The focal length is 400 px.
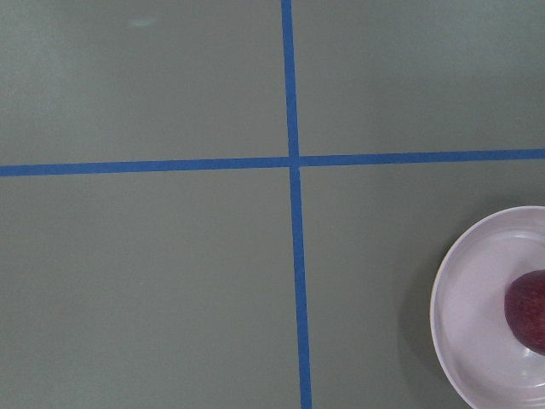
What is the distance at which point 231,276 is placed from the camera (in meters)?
0.38

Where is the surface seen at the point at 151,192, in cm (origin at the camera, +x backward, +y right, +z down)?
(-38.0, -11.7, -1.3)

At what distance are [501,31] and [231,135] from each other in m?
0.30

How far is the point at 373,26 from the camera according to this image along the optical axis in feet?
1.32

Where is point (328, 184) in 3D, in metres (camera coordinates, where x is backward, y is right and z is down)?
(-0.387, 0.055, -0.021)

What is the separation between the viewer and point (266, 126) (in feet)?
1.28

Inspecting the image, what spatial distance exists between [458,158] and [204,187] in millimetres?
253

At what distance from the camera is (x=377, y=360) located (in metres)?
0.38

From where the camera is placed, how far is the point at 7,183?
0.38m

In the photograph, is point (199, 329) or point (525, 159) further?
point (525, 159)

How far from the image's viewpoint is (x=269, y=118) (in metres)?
0.39

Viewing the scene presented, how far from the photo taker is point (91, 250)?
1.224 feet

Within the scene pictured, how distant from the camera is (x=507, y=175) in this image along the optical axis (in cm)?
39.5

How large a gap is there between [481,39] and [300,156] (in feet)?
0.74

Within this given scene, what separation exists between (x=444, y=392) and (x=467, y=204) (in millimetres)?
182

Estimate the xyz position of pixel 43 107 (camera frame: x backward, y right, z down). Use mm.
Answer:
(-383, -223, -96)

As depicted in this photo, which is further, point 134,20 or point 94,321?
point 134,20

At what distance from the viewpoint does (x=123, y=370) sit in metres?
0.36

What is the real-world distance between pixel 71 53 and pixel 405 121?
1.111 feet

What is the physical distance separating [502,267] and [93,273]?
392mm
